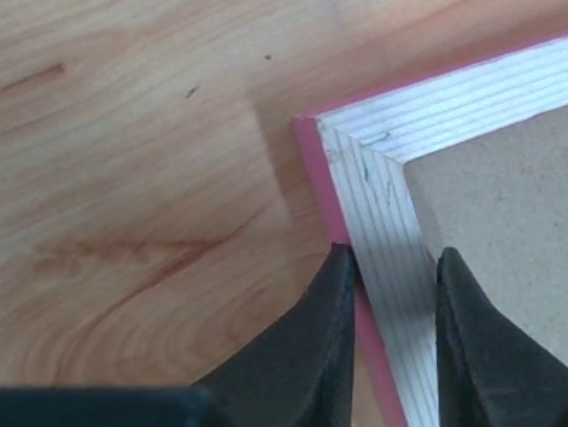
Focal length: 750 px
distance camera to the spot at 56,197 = 5.8 inches.
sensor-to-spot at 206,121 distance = 6.0 inches.
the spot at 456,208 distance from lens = 6.3 inches.
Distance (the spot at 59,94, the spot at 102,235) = 1.1 inches.
